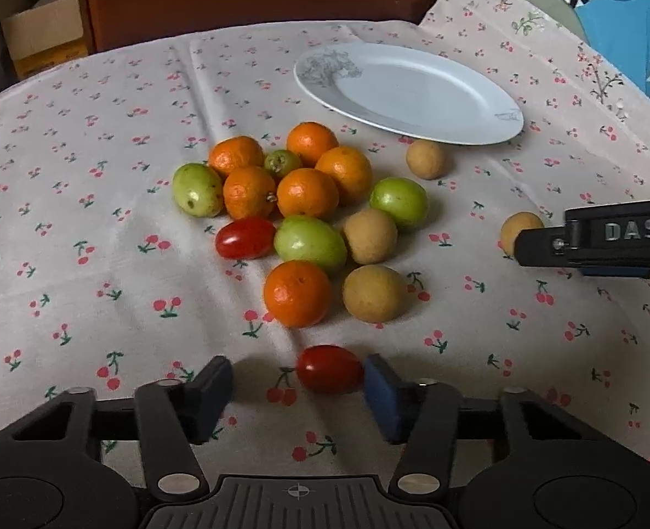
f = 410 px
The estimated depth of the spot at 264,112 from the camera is 30.5 cm.
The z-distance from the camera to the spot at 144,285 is 19.1 cm.
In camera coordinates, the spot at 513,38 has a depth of 37.8 cm.
